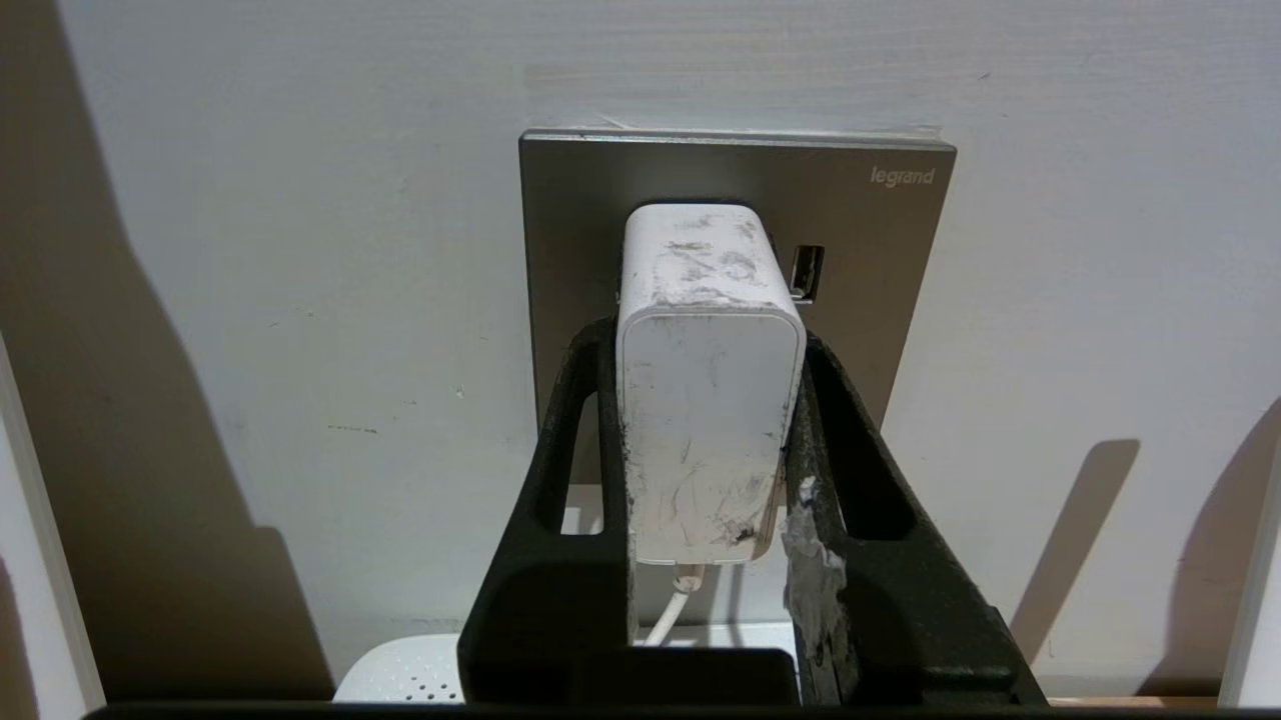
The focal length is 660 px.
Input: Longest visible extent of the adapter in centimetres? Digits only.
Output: 7.0
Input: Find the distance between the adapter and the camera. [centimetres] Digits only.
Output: 10.7
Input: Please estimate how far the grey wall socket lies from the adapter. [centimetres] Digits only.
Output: 5.0
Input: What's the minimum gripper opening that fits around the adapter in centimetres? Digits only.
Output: 3.0
